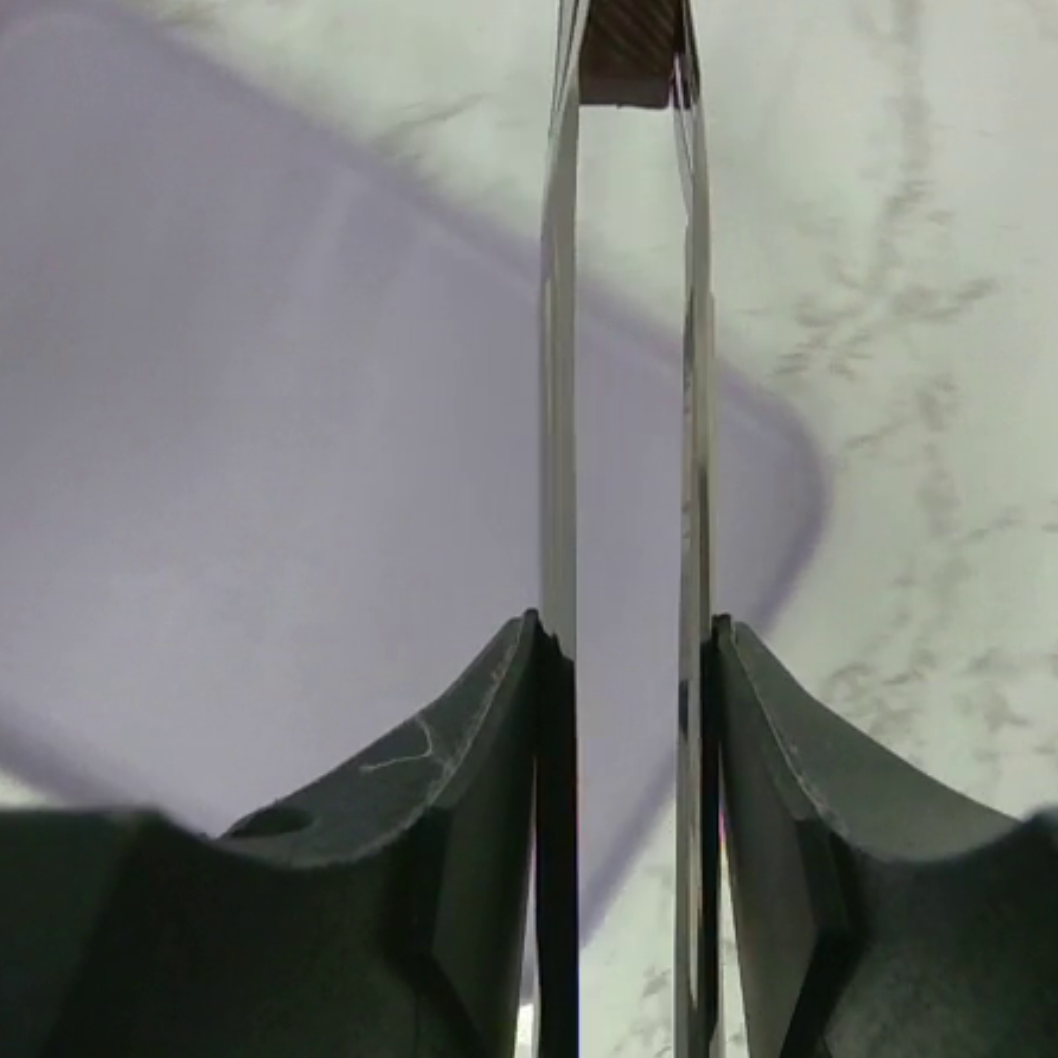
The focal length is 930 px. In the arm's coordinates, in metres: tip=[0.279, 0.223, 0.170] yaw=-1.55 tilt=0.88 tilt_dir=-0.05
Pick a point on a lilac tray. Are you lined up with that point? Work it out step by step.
Lilac tray: pixel (212, 373)
Where the gripper would land, going straight down: (592, 581)
Error right in the image ~ -0.120 m
Error up in the image ~ 0.067 m
Image right, in the arm's axes = (cos(yaw), sin(yaw)) = (cos(-1.55), sin(-1.55)) = (0.021, -1.000)
Image up, in the arm's axes = (-sin(yaw), cos(yaw)) = (1.000, 0.021)
Move = error right * image right + error up * image up = -0.120 * (0.021, -1.000) + 0.067 * (1.000, 0.021) = (0.064, 0.121) m
Goal = tip + move = (0.279, 0.223) + (0.064, 0.121) = (0.343, 0.344) m
Distance to move = sqrt(0.064**2 + 0.121**2) = 0.137 m
Lined up (within 0.02 m)? 0.137 >= 0.02, so no
